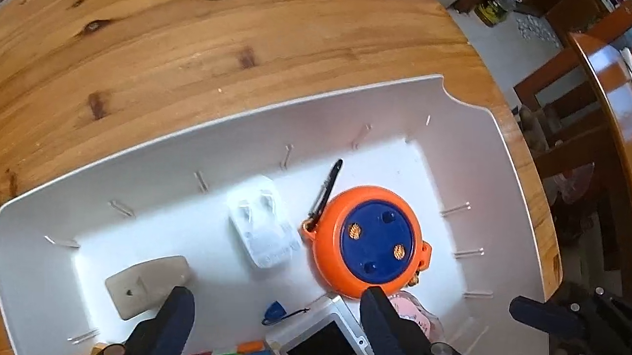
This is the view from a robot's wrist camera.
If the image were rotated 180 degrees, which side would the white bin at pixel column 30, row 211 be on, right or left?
right
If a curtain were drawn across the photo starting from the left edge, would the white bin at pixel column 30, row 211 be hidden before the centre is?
yes
